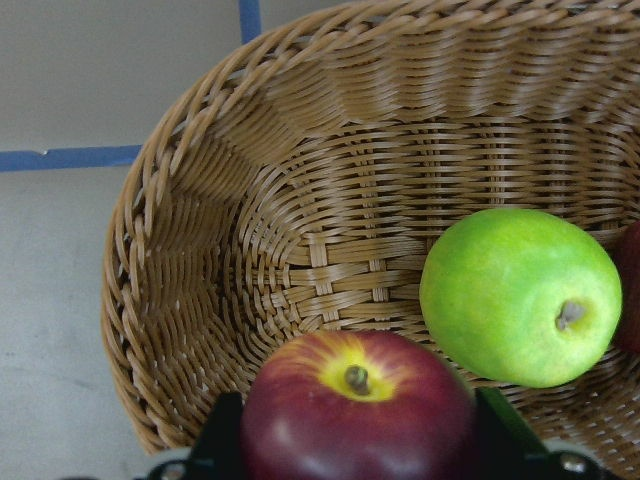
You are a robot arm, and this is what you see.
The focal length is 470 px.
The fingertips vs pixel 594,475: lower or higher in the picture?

In the picture, the fingertips appear higher than pixel 594,475.

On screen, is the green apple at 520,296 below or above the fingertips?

The green apple at 520,296 appears above the fingertips in the image.

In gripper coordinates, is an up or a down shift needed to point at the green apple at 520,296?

The gripper should go up.

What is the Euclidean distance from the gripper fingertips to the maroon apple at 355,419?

40mm, roughly.

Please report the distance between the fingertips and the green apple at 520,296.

approx 77mm

